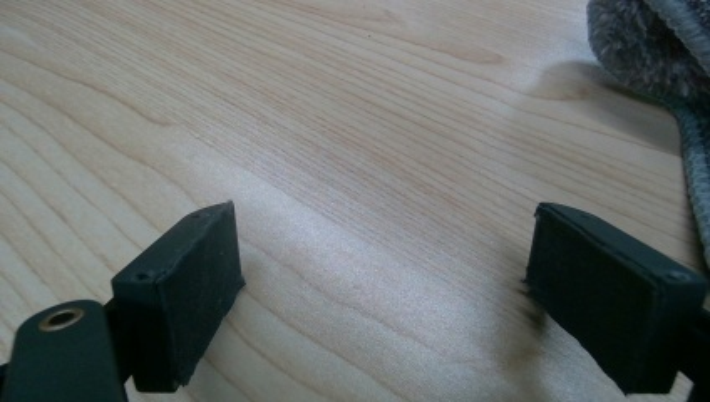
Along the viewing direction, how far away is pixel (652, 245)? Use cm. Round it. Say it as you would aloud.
Ten centimetres

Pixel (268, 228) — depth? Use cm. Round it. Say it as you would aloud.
Eleven centimetres

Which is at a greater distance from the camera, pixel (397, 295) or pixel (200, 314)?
Pixel (397, 295)

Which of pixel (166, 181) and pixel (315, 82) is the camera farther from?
Pixel (315, 82)

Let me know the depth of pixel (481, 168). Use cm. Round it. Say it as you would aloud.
Twelve centimetres

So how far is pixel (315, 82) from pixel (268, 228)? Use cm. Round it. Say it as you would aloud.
Six centimetres

